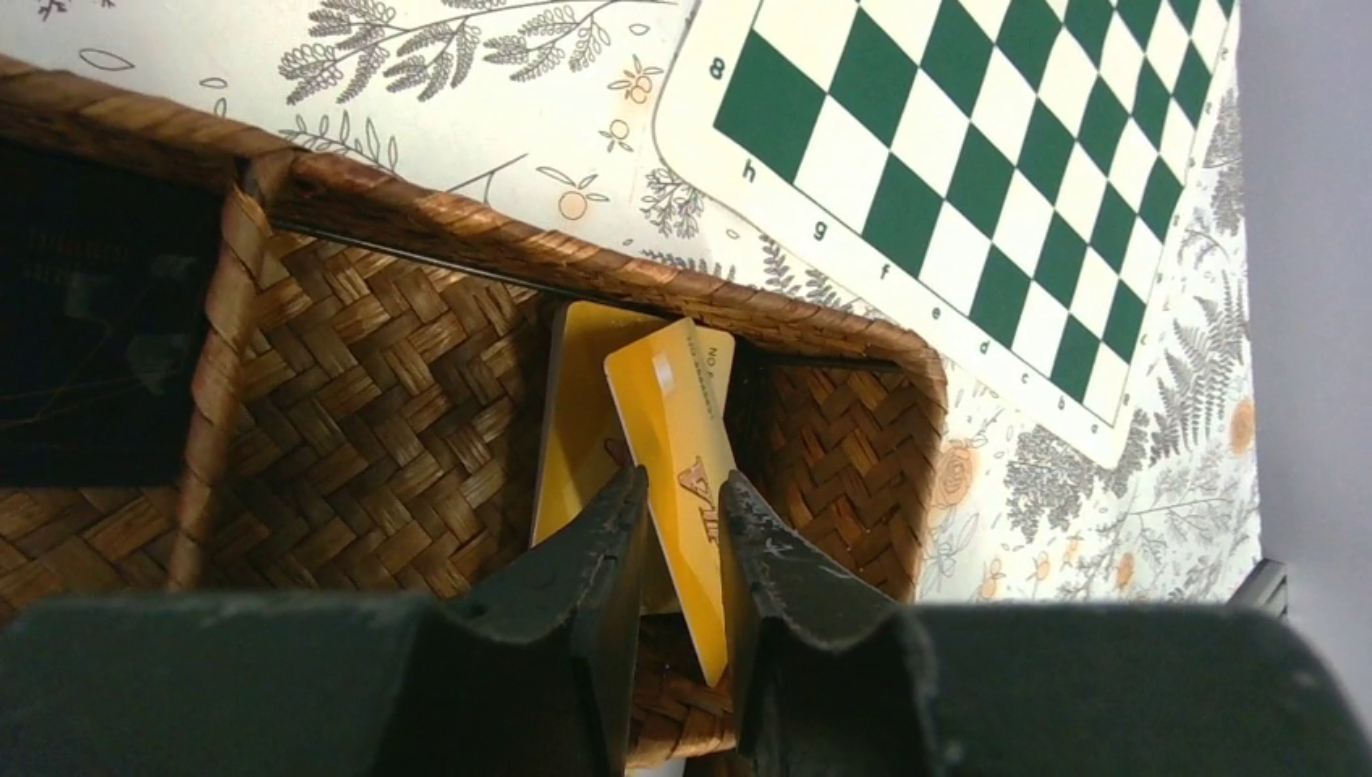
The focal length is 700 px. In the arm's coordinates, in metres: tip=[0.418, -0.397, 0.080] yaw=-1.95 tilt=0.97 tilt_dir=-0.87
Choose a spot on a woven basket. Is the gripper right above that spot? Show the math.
Woven basket: at (379, 457)
Spot straight below the gripper: (585, 456)
Error right in the image ≈ -0.049 m
Error up in the image ≈ 0.001 m
Image right, in the arm's axes = (cos(yaw), sin(yaw)) = (cos(-1.95), sin(-1.95)) = (-0.370, -0.929)
Image up, in the arm's axes = (-sin(yaw), cos(yaw)) = (0.929, -0.370)
Move = error right · image right + error up · image up = -0.049 · (-0.370, -0.929) + 0.001 · (0.929, -0.370) = (0.019, 0.045) m
New position = tip + move = (0.418, -0.397) + (0.019, 0.045) = (0.437, -0.352) m
Length of the move = √(0.019² + 0.045²) = 0.049 m
Lined up (within 0.02 m)? 0.049 ≥ 0.02, so no
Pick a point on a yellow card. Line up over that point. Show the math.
Yellow card: at (659, 384)
Spot straight below the gripper: (585, 456)
Error right in the image ≈ 0.009 m
Error up in the image ≈ 0.020 m
Image right, in the arm's axes = (cos(yaw), sin(yaw)) = (cos(-1.95), sin(-1.95)) = (-0.370, -0.929)
Image up, in the arm's axes = (-sin(yaw), cos(yaw)) = (0.929, -0.370)
Move = error right · image right + error up · image up = 0.009 · (-0.370, -0.929) + 0.020 · (0.929, -0.370) = (0.015, -0.016) m
New position = tip + move = (0.418, -0.397) + (0.015, -0.016) = (0.433, -0.413) m
Length of the move = √(0.015² + (-0.016)²) = 0.022 m
Lined up already (within 0.02 m)? 0.022 ≥ 0.02, so no
